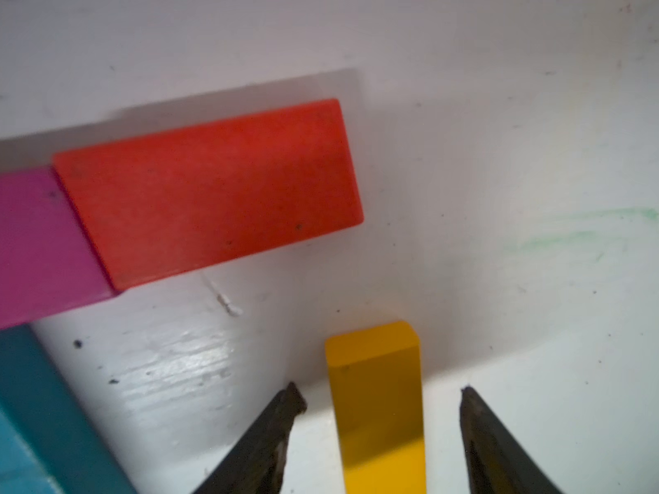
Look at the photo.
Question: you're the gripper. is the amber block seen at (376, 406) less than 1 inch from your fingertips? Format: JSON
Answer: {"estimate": true}

